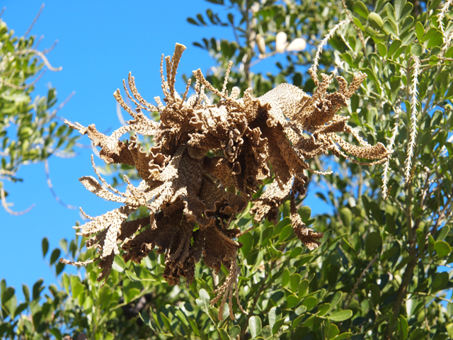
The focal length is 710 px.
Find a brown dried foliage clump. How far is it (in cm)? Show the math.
Position in the image: (214, 180)
Edge pixels: (64, 262), (364, 78)
Span in the image = sqrt((364 - 64)^2 + (262 - 78)^2) = 352 px
True span ≈ 35.1 cm
Depth = focal length * true span / span in the image = 710 * 35.1 / 352 = 70.8 cm
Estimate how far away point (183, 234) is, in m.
0.709
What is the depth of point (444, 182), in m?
0.990
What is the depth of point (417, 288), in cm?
97.4
